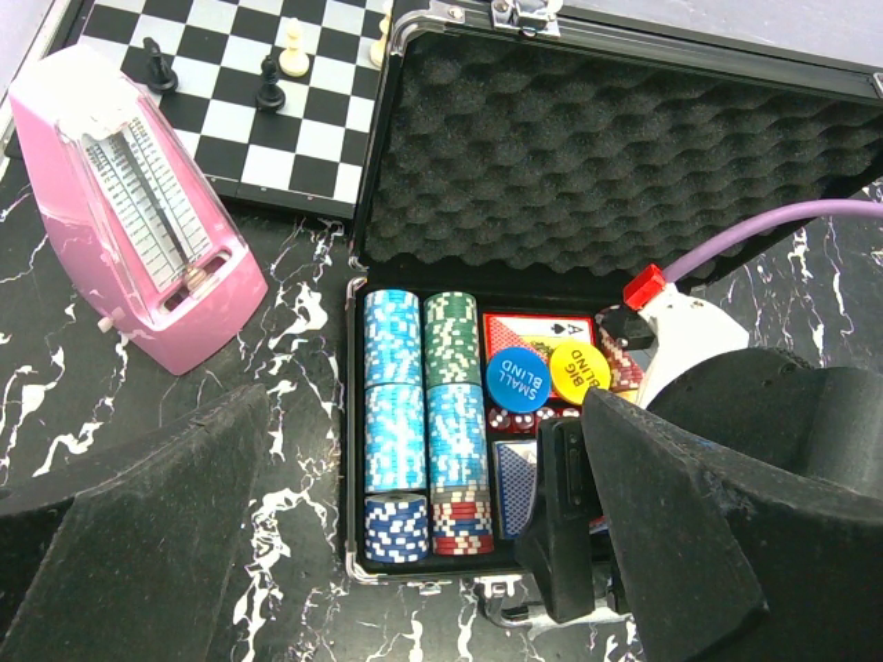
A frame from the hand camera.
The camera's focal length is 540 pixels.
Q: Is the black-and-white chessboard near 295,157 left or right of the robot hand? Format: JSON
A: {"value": "left"}
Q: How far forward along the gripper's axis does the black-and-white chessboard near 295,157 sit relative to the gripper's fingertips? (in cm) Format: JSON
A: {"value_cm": 30.2}
